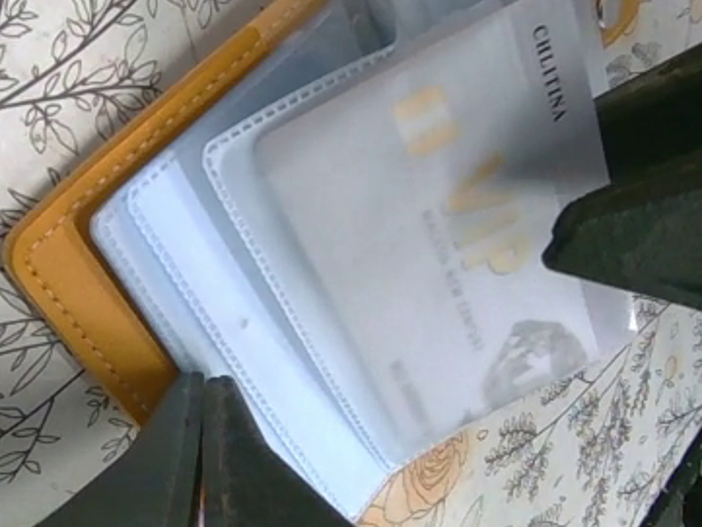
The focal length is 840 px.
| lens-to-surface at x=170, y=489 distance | 8.9 centimeters |
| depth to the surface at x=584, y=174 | 15.5 centimeters |
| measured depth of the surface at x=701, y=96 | 15.2 centimeters |
